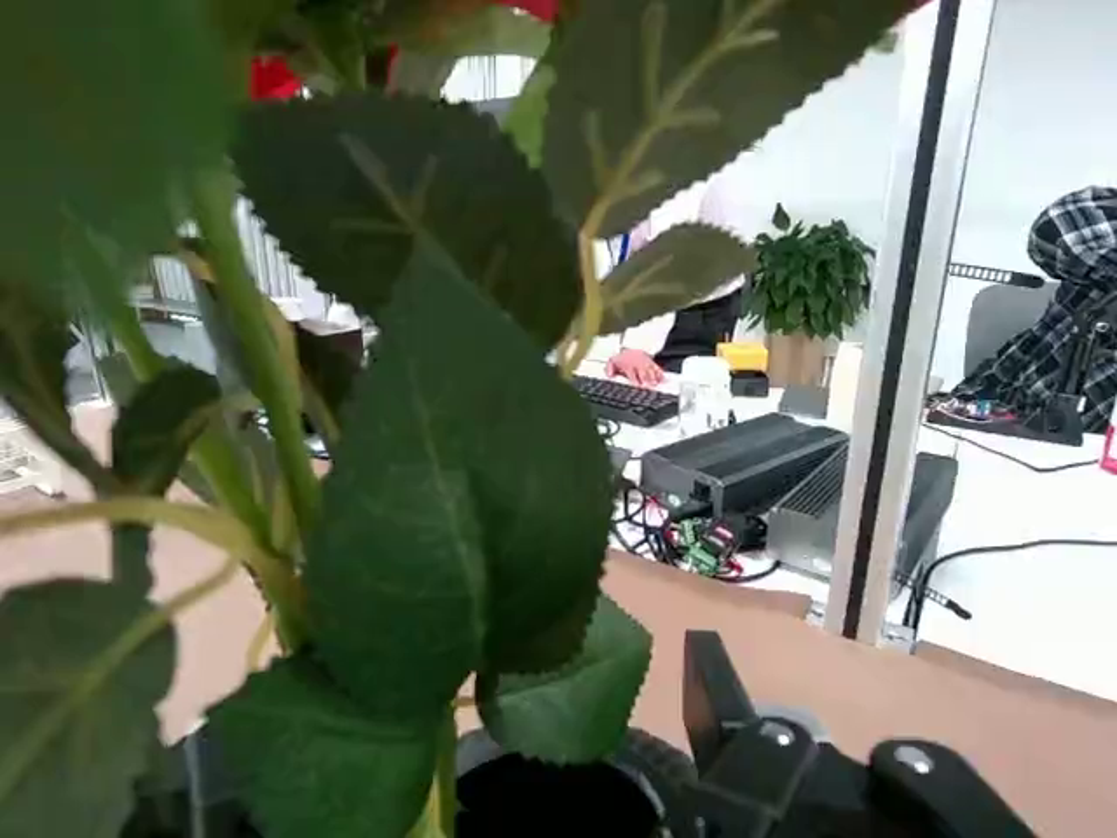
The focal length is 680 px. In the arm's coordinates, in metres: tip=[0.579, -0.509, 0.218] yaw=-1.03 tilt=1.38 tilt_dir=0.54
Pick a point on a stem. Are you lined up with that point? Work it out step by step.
Stem: at (276, 388)
Spot straight below the gripper: (525, 648)
Error right in the picture ~ -0.031 m
Error up in the picture ~ -0.041 m (as if seen from straight overhead; perspective puts the point's pixel above the landing spot)
Picture right, in the arm's axes = (cos(yaw), sin(yaw)) = (cos(-1.03), sin(-1.03)) = (0.515, -0.857)
Picture up, in the arm's axes = (-sin(yaw), cos(yaw)) = (0.857, 0.515)
Move = error right * picture right + error up * picture up = -0.031 * (0.515, -0.857) + (-0.041) * (0.857, 0.515) = (-0.051, 0.005) m
Goal = tip + move = (0.579, -0.509) + (-0.051, 0.005) = (0.528, -0.504) m
Distance to move = sqrt((-0.051)**2 + 0.005**2) = 0.051 m
Lined up (within 0.02 m)? 0.051 >= 0.02, so no
